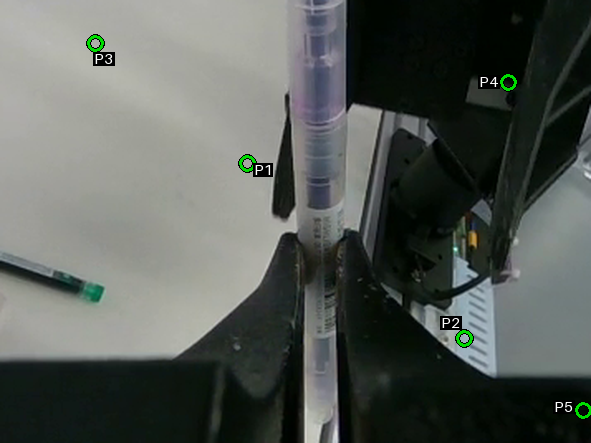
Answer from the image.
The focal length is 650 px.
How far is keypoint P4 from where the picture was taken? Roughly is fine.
0.20 metres.
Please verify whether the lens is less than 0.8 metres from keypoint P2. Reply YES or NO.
YES.
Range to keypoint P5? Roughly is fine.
0.03 metres.
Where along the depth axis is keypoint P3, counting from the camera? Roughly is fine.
0.50 metres.
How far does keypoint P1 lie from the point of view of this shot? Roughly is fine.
0.51 metres.
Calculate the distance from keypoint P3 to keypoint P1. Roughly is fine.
0.15 metres.
